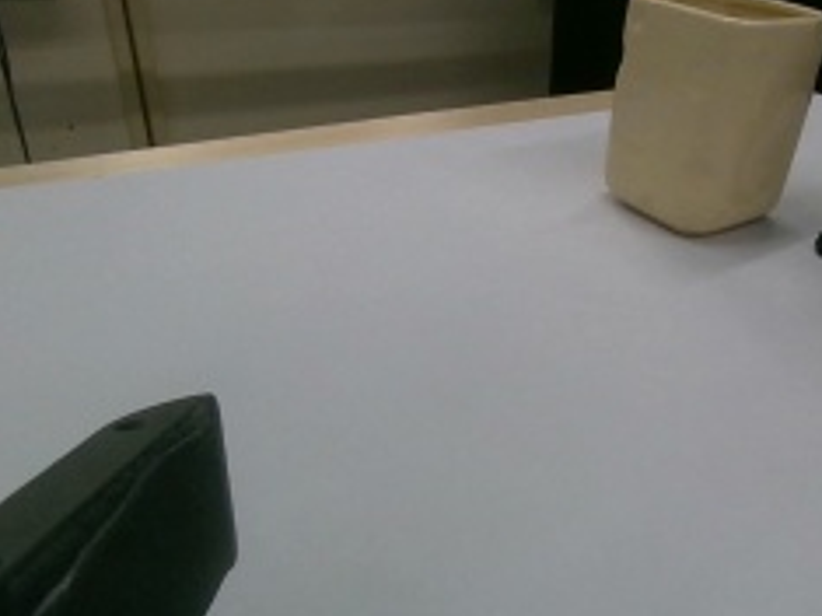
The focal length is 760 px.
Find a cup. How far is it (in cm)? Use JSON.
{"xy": [722, 47], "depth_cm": 34.9}
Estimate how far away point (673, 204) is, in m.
0.399
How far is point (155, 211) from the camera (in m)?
0.380
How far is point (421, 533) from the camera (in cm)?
22.2
